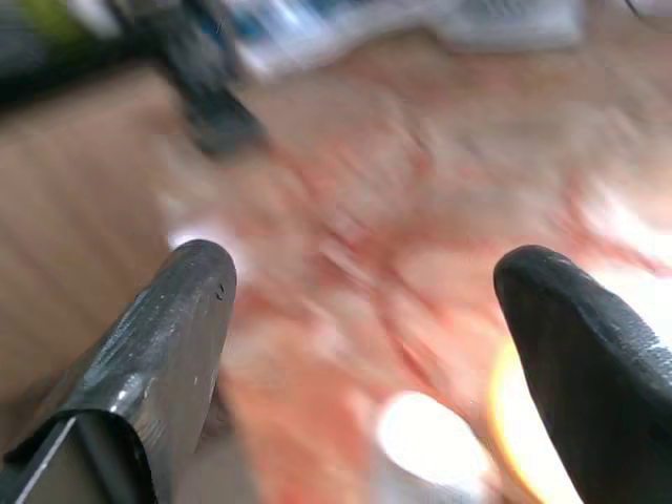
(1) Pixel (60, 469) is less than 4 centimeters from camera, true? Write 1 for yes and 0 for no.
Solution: 0
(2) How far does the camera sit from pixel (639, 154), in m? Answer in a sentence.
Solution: Pixel (639, 154) has a depth from the camera of 0.44 meters.
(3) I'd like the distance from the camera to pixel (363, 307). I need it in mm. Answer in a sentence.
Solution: The distance from the camera to pixel (363, 307) is 355 millimeters.
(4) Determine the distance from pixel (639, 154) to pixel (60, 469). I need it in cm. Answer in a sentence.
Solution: The segment joining pixel (639, 154) and pixel (60, 469) has a length of 53 centimeters.
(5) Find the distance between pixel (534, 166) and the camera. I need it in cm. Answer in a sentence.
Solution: Pixel (534, 166) is at a depth of 45 centimeters.
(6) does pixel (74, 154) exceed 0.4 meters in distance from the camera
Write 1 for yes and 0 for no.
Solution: 1
